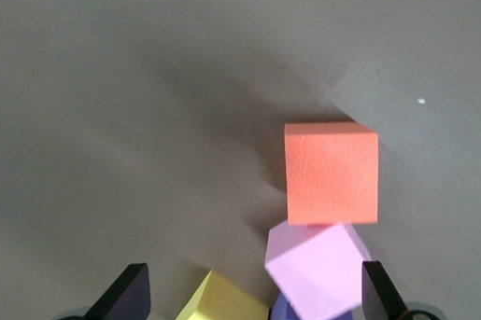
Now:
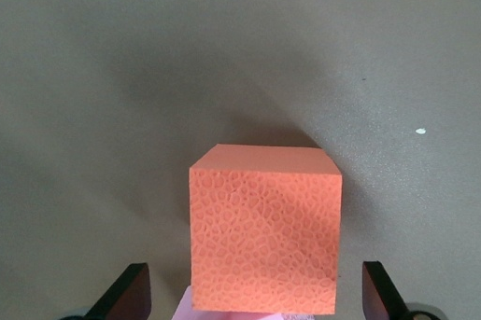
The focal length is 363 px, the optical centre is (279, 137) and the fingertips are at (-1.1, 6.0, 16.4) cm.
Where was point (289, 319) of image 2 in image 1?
[346, 227]
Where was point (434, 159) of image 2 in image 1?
[433, 119]
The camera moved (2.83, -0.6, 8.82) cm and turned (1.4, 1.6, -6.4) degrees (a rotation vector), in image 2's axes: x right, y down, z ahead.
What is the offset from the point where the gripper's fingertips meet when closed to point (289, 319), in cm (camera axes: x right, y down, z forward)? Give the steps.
Match in image 1: (346, 227)
Lens distortion: small
Without the rotation = (346, 227) rotated by (-1.4, -1.6, 6.4) degrees = (325, 242)
Parallax in y = 242 − 319 = -77 px
Pixels from centre = 242 − 137 = 105 px
Depth = (focal length × move down − pixels from centre × move ahead) ÷ parallax = (363 × (-0.6) − 105 × 8.82) ÷ (-77) = (-217.8 − 926.1) ÷ (-77) = -1143.9 ÷ (-77) = 14.9 cm
Right of the camera = (x − centre x) × depth ÷ focal length = (289 − 279) × 14.9 ÷ 363 = 0.4 cm
Down from the camera = (y − centre y) × depth ÷ focal length = (319 − 137) × 14.9 ÷ 363 = 7.5 cm
From the fingertips = (right, down, depth) − fingertips = (0.4, 7.5, 14.9) − (-1.1, 6.0, 16.4) = (1.5, 1.5, -1.5) cm
Between the fingers? maybe
